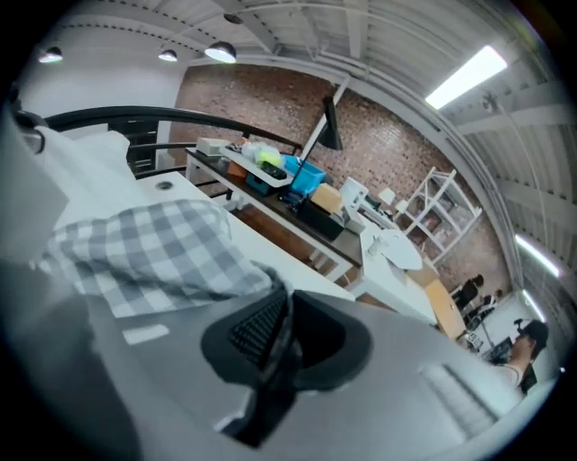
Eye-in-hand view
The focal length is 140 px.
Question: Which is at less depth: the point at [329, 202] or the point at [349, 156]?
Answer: The point at [329, 202]

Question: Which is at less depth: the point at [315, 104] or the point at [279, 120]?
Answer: The point at [315, 104]

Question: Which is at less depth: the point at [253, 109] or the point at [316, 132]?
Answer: The point at [316, 132]

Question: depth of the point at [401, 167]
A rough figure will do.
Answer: Roughly 1.9m

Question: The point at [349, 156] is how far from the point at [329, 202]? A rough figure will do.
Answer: Roughly 2.2m

